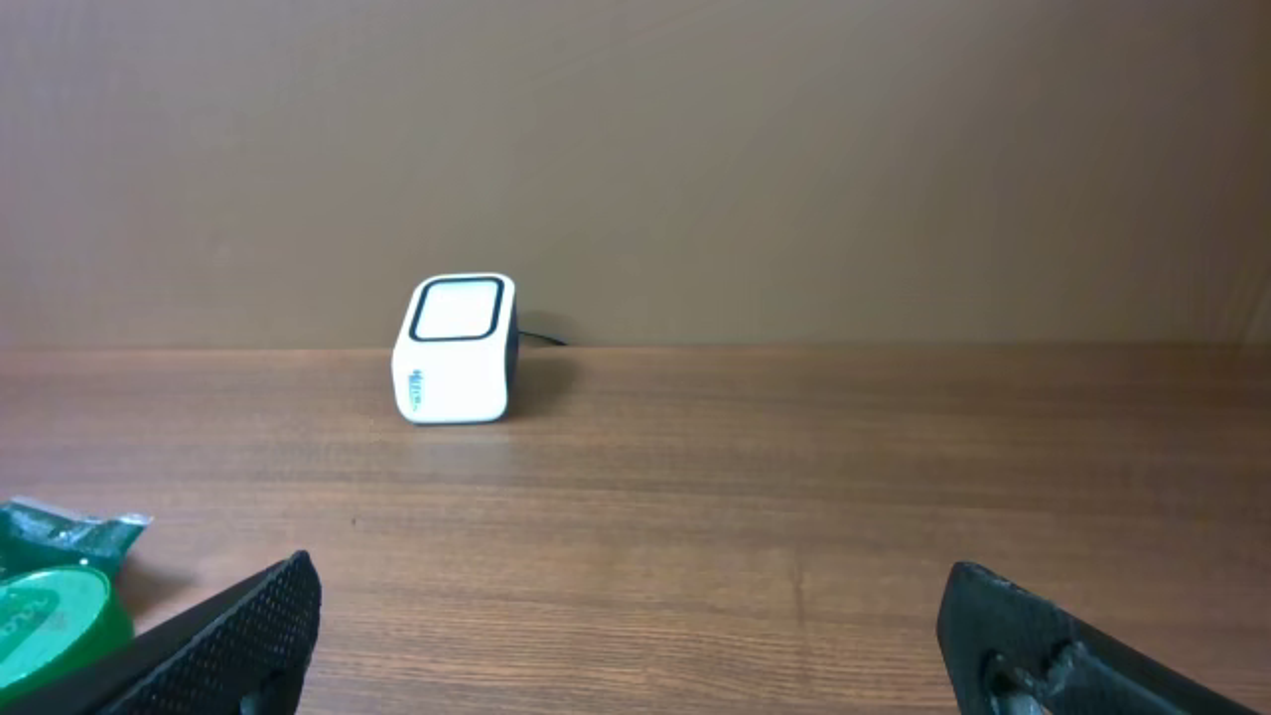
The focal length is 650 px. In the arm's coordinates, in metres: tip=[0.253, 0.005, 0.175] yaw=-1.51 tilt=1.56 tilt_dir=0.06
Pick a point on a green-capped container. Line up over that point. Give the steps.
Green-capped container: pixel (64, 618)
Where the gripper would land: below the image
Offset right in the image: about -0.213 m
Offset up in the image: about 0.100 m
Image right, in the arm's axes = (cos(yaw), sin(yaw)) = (cos(-1.51), sin(-1.51)) = (0.061, -0.998)
Image up, in the arm's axes = (-sin(yaw), cos(yaw)) = (0.998, 0.061)
Move = offset right * image right + offset up * image up = -0.213 * (0.061, -0.998) + 0.100 * (0.998, 0.061) = (0.087, 0.219) m
Goal = tip + move = (0.253, 0.005) + (0.087, 0.219) = (0.340, 0.224) m
Length of the move = sqrt(0.087^2 + 0.219^2) = 0.236 m
Lined up to begin with (within 0.02 m)? 0.236 >= 0.02, so no
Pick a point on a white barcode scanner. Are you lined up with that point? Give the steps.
White barcode scanner: pixel (457, 338)
Where the gripper would land: below the image
Offset right in the image: about -0.145 m
Offset up in the image: about 0.400 m
Image right, in the arm's axes = (cos(yaw), sin(yaw)) = (cos(-1.51), sin(-1.51)) = (0.061, -0.998)
Image up, in the arm's axes = (-sin(yaw), cos(yaw)) = (0.998, 0.061)
Move = offset right * image right + offset up * image up = -0.145 * (0.061, -0.998) + 0.400 * (0.998, 0.061) = (0.390, 0.169) m
Goal = tip + move = (0.253, 0.005) + (0.390, 0.169) = (0.643, 0.174) m
Length of the move = sqrt(0.390^2 + 0.169^2) = 0.425 m
Lined up (within 0.02 m)? 0.425 >= 0.02, so no
